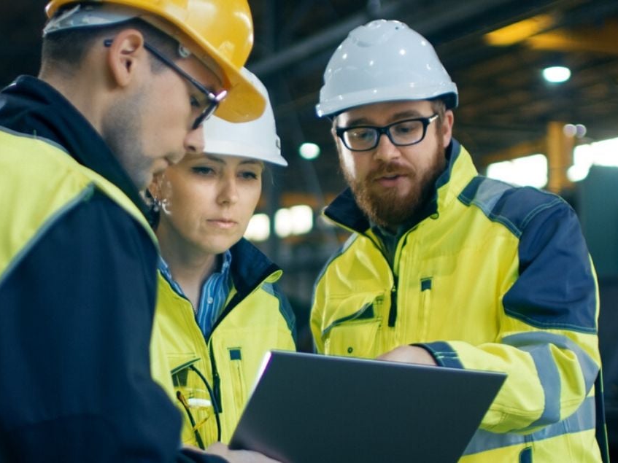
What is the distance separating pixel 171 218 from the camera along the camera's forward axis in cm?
248

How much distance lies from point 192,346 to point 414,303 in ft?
1.87

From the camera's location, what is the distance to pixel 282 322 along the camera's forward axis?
8.49 feet

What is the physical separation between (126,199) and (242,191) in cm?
128

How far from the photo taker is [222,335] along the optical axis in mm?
2396

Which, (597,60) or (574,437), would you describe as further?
(597,60)

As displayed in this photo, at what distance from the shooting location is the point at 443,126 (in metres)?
2.64

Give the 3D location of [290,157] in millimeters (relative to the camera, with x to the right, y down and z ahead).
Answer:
(-443, -1804, 22824)

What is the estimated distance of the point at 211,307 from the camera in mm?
2512

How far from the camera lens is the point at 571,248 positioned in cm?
220

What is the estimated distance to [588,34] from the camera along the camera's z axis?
11.2 metres

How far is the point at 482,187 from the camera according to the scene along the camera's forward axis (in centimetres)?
246

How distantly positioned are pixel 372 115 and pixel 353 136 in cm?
9

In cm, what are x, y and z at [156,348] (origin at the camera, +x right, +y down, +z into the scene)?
(-23, 17, 139)

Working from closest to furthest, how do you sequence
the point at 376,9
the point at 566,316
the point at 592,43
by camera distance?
1. the point at 566,316
2. the point at 376,9
3. the point at 592,43

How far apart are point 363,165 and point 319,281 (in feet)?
1.41

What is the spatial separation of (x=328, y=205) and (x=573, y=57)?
33.7ft

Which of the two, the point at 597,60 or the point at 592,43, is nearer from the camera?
the point at 592,43

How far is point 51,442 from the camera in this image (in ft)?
3.67

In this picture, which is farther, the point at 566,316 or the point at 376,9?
the point at 376,9

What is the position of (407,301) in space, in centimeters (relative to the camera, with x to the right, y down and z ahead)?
(25, 18, 243)

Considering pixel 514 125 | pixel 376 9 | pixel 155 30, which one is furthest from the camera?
pixel 514 125

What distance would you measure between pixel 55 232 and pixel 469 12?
6476 mm
